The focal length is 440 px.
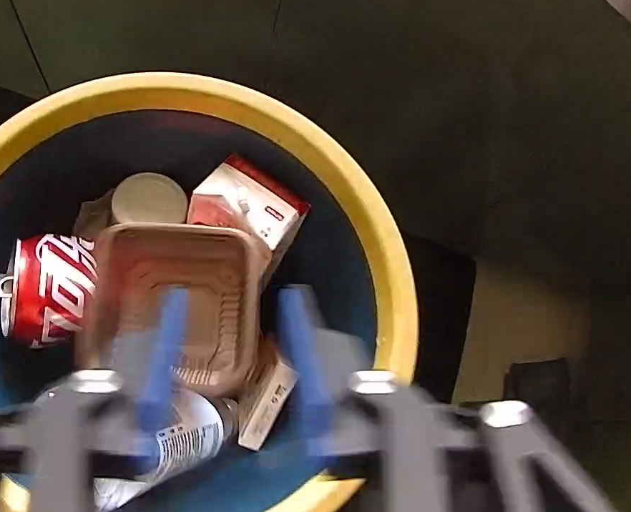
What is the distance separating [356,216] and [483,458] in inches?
5.75

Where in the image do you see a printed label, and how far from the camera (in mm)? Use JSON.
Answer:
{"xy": [180, 439], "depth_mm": 183}

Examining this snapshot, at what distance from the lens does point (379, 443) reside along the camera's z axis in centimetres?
7.3

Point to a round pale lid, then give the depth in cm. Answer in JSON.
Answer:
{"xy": [149, 199], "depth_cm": 24.2}

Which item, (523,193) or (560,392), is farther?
(560,392)

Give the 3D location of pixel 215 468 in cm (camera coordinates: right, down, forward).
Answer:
(-5.2, 12.7, 23.3)

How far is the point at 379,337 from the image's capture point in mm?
199

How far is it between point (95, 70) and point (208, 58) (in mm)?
232

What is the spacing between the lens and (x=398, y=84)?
0.48 meters

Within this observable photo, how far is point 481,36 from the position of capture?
376 mm

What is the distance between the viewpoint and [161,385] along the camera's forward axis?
0.09 m

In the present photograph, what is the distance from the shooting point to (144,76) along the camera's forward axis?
190mm

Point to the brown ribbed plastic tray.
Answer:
[184, 299]

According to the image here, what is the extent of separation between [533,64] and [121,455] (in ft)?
1.55

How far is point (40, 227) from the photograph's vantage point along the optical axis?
0.701 feet

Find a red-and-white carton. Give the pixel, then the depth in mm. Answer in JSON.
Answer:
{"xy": [255, 207], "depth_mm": 213}

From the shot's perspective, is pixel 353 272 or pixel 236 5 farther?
pixel 236 5

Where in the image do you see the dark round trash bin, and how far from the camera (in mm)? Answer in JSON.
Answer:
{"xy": [391, 239], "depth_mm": 198}

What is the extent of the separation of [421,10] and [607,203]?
17.13 inches

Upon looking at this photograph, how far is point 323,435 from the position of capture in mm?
76

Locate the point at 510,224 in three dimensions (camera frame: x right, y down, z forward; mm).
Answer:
(346, -44, 723)

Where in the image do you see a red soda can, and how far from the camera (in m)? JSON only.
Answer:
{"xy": [48, 292], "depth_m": 0.178}

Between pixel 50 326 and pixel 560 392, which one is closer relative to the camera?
pixel 50 326
